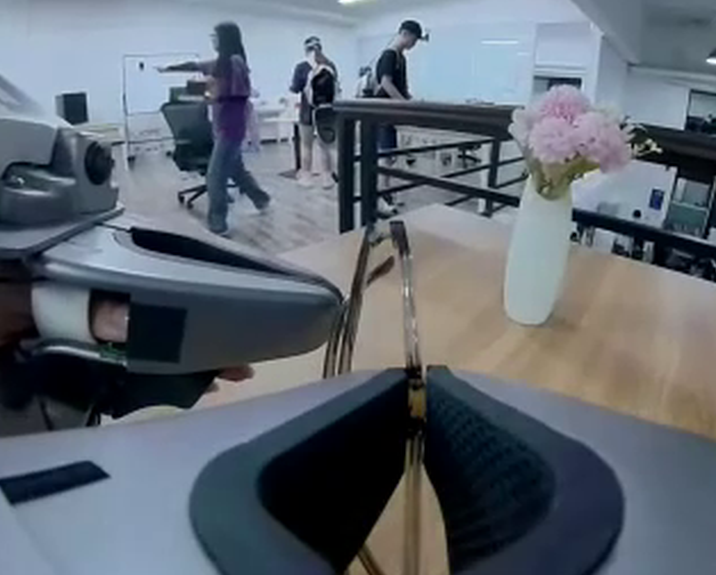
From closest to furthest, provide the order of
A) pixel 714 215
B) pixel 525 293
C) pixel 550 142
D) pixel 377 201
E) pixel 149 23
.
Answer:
pixel 550 142
pixel 525 293
pixel 377 201
pixel 714 215
pixel 149 23

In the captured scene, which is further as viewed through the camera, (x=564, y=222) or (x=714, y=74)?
(x=714, y=74)

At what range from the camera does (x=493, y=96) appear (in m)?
3.969

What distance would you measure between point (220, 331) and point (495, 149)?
220.1 cm

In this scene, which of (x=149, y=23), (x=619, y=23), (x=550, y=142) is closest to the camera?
(x=550, y=142)

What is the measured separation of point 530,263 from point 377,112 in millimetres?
855

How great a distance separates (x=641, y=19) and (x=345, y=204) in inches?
208.29

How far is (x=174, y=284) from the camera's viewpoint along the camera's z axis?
100mm

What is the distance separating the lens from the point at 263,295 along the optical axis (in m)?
0.115

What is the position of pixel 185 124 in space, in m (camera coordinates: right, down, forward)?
(-1.722, -1.474, 2.978)

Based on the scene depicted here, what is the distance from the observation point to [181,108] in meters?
2.920

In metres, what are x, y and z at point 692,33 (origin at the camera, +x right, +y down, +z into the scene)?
(4.624, -3.308, 2.511)

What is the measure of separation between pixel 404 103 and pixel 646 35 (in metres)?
5.485

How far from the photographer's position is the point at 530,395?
9.1 cm

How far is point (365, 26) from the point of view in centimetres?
439.9

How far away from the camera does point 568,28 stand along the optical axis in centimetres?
304.2

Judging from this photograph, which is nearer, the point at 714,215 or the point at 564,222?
the point at 564,222

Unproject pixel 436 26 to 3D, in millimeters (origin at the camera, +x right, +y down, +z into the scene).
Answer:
(1058, -3796, 3994)

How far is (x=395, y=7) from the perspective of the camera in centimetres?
415.3

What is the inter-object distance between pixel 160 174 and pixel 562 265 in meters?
4.994

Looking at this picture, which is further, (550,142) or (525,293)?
(525,293)

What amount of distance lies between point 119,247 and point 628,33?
207.78 inches

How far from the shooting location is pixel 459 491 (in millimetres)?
96
